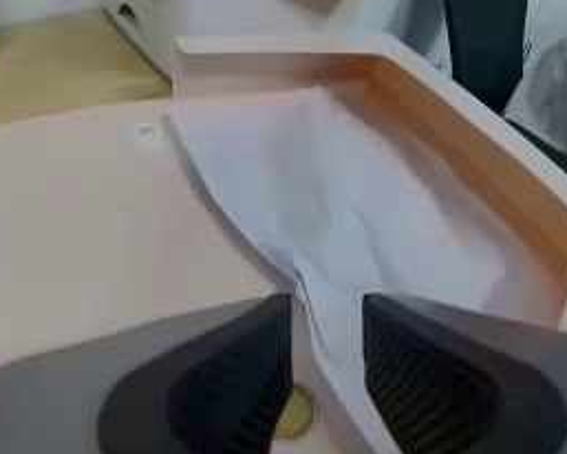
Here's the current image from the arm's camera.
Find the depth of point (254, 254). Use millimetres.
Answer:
205
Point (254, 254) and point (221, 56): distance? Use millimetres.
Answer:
153
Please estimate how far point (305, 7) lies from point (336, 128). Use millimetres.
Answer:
137
